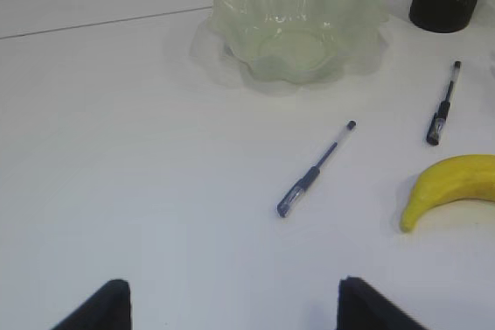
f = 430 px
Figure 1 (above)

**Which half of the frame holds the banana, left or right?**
right

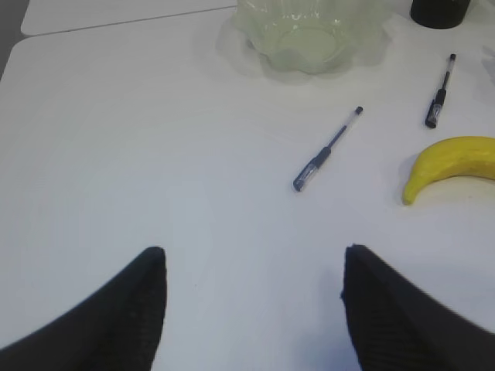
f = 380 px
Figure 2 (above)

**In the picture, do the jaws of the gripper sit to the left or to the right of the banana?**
left

